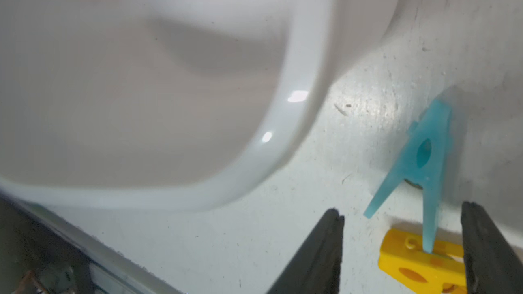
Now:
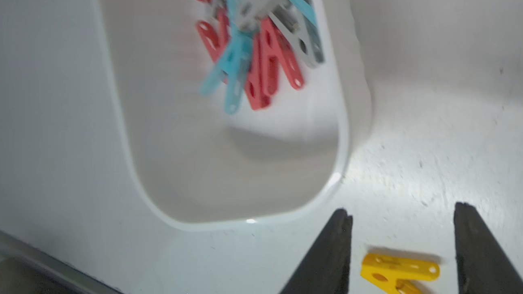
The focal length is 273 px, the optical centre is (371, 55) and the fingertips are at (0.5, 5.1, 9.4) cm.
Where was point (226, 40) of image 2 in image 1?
out of view
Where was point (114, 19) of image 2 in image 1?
out of view
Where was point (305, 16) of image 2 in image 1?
out of view
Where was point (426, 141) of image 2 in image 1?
[521, 33]
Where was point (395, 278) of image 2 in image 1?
[441, 280]
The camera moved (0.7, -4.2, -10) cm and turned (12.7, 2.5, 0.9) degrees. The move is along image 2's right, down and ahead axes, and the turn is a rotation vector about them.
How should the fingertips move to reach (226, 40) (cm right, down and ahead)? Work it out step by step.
Match in image 1: out of view, so can't triangulate
Depth by eye ≈ 21.1 cm
Right of the camera = (x - centre x) · depth / focal length = (226 - 371) · 21.1 / 273 = -11.2 cm
Down from the camera = (y - centre y) · depth / focal length = (40 - 55) · 21.1 / 273 = -1.2 cm
From the fingertips = (right, down, depth) - fingertips = (-11.2, -1.2, 21.1) - (0.5, 5.1, 9.4) = (-11.7, -6.3, 11.7) cm
Between the fingers? no
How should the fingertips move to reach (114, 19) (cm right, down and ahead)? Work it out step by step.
Match in image 1: out of view, so can't triangulate
Depth by eye ≈ 17.1 cm
Right of the camera ≈ -16.2 cm
Down from the camera ≈ -2.1 cm
From the fingertips = (right, down, depth) - fingertips = (-16.2, -2.1, 17.1) - (0.5, 5.1, 9.4) = (-16.7, -7.2, 7.7) cm
Between the fingers? no
